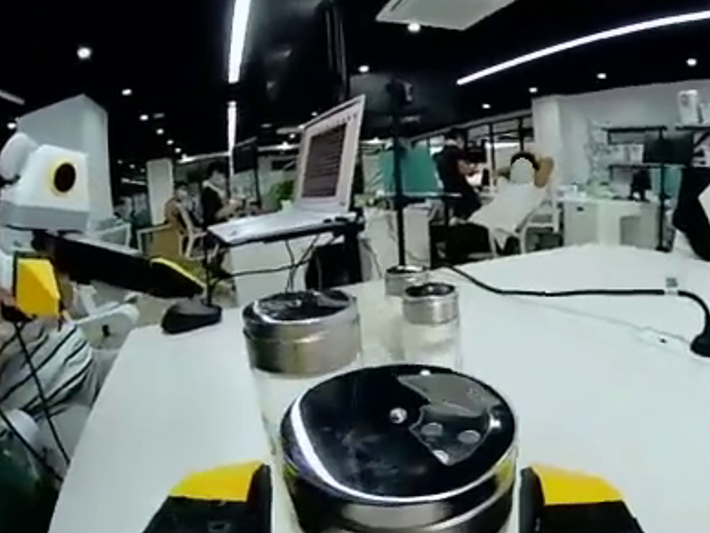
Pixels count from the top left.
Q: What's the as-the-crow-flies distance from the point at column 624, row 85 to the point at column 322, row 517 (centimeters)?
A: The distance separating the point at column 624, row 85 and the point at column 322, row 517 is roughly 605 centimetres.
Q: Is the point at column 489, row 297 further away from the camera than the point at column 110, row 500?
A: Yes
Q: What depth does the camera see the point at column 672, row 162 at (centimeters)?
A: The estimated depth of the point at column 672, row 162 from the camera is 257 centimetres.
